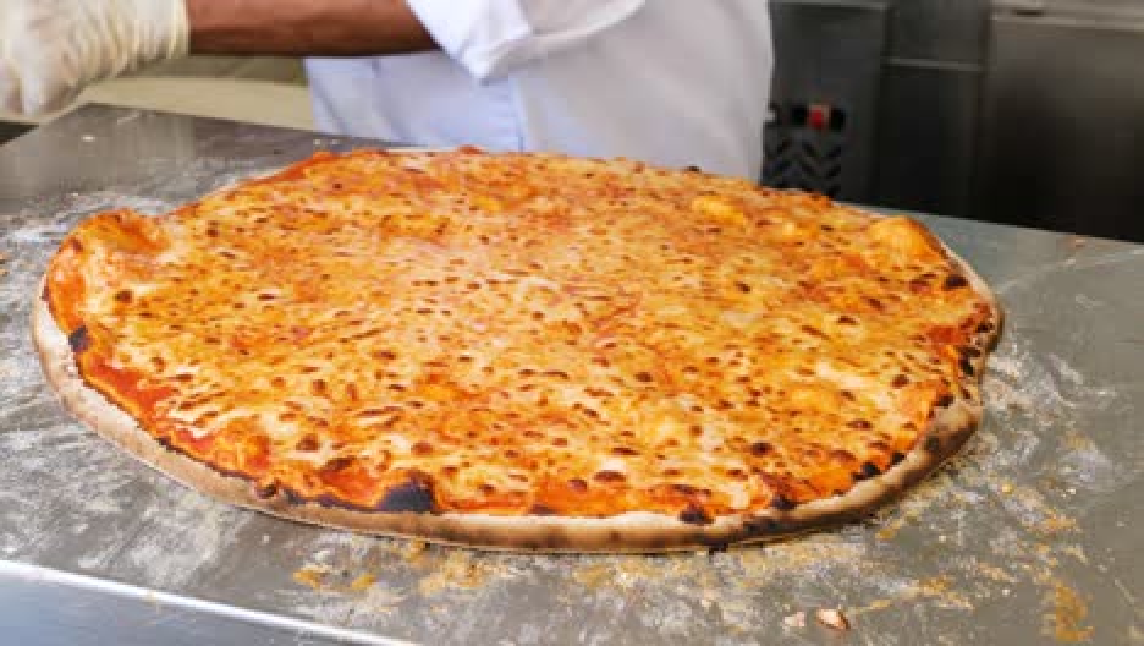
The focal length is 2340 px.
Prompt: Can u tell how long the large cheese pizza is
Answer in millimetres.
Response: 450

